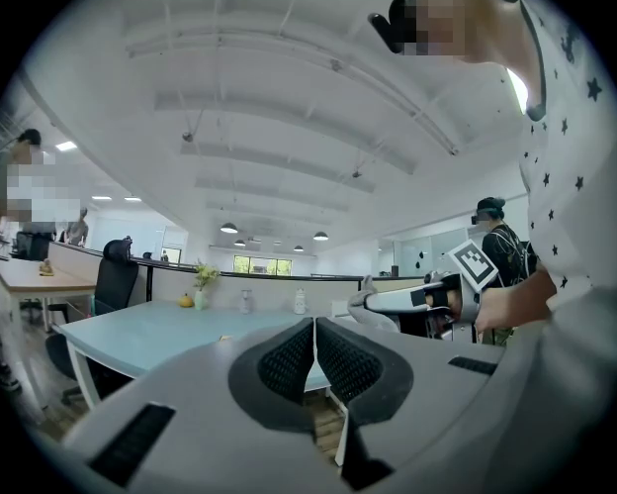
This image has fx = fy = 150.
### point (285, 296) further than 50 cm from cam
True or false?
true

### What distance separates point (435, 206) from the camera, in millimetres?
~2594 mm

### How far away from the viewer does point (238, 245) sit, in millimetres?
~5862 mm

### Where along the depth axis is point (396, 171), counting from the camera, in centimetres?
~327.1 cm

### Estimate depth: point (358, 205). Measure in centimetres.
~512.9 cm

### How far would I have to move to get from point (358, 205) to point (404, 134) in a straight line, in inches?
~120.6 in

